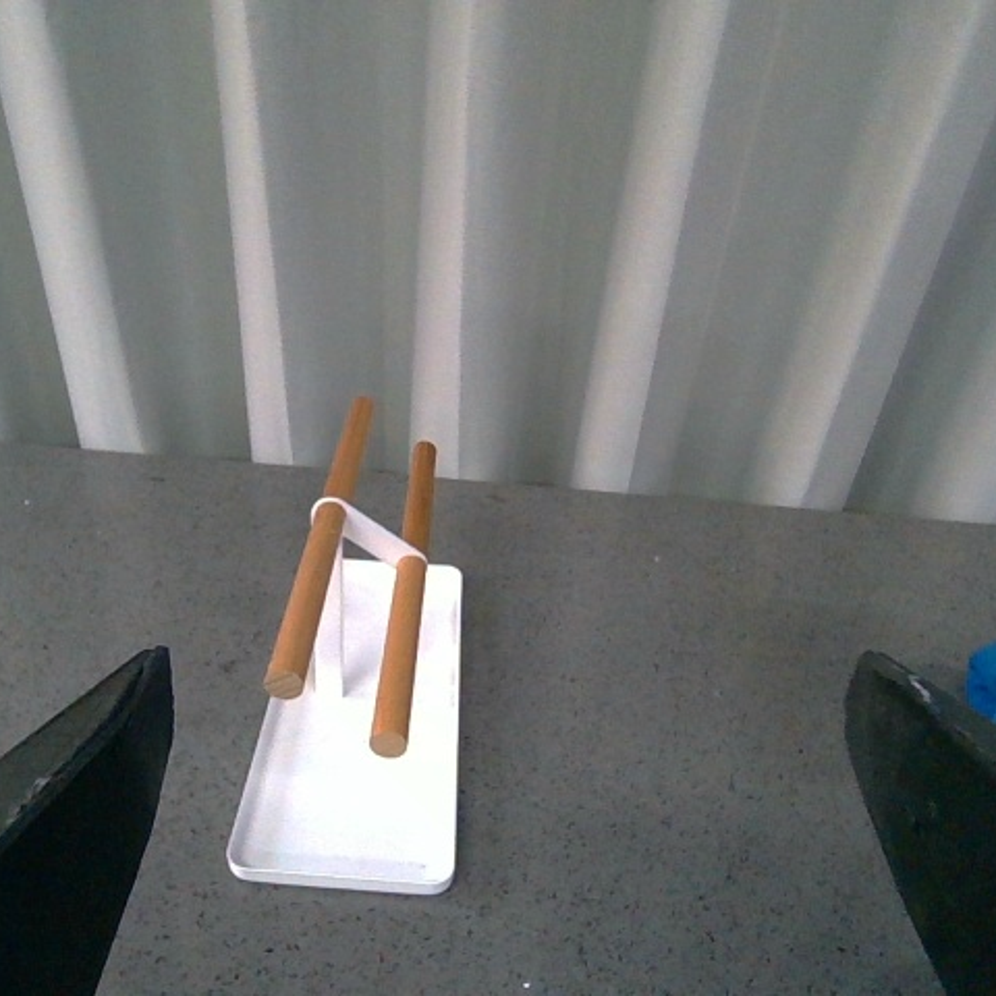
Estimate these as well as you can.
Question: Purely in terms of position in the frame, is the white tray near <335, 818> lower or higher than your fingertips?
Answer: Lower

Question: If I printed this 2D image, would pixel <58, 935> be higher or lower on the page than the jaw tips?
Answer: Lower

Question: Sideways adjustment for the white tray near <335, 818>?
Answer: Left: 5.4 cm

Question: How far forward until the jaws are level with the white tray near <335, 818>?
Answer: 20.4 cm

